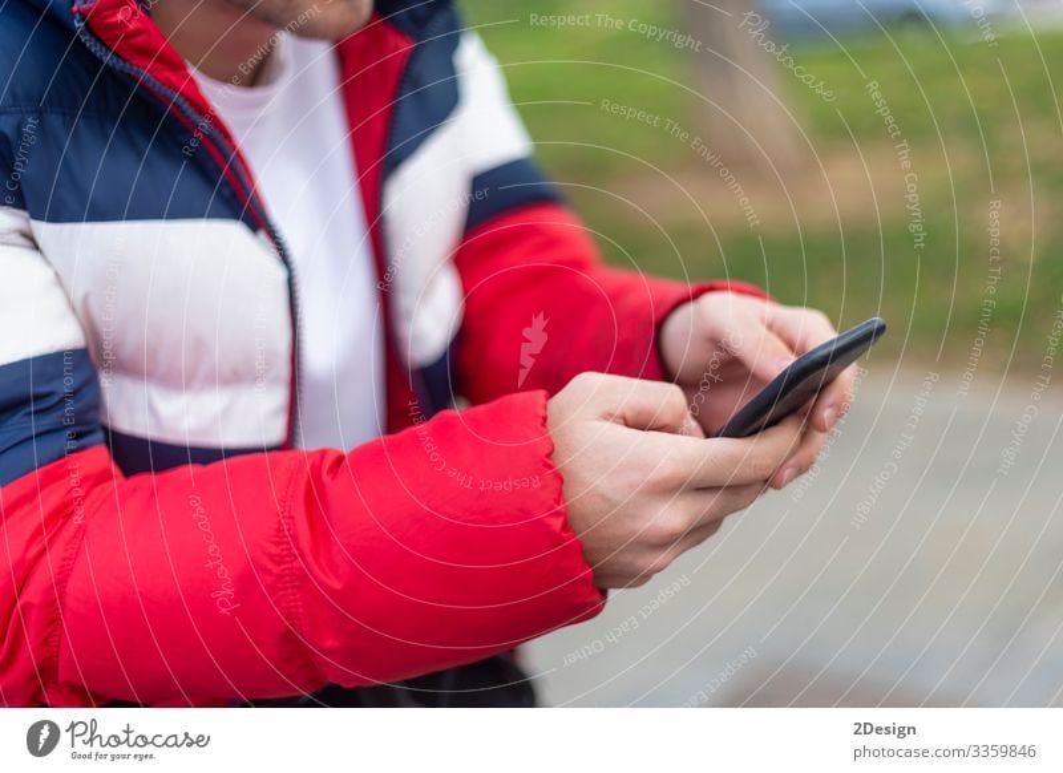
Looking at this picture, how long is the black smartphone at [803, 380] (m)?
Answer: ~0.146 metres.
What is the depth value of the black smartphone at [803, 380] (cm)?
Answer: ~134.3 centimetres.
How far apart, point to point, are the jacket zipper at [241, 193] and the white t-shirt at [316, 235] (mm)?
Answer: ~103 millimetres.
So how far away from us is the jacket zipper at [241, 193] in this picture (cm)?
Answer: ~143.5 centimetres.
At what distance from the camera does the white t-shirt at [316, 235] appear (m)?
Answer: ~1.523 metres.
